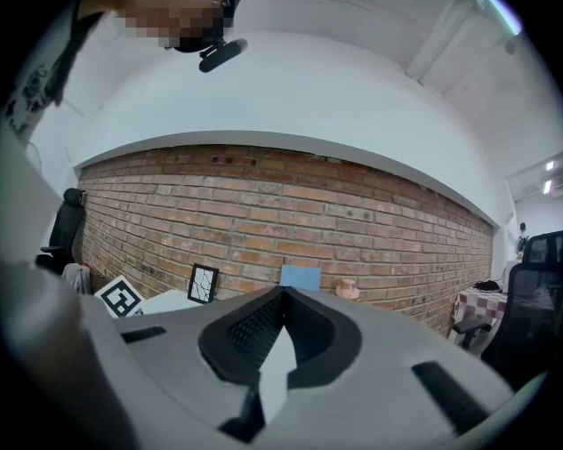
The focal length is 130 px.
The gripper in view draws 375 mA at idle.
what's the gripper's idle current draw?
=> 375 mA
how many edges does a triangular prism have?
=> A triangular prism has 9 edges.
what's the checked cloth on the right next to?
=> a black office chair
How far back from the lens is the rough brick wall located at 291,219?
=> Approximately 53.1 cm
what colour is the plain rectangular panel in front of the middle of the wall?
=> It's light blue.
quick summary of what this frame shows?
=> A fisheye view past a gripper toward a brick wall in a white room, with office chairs at the sides and a few small items in front of the wall.
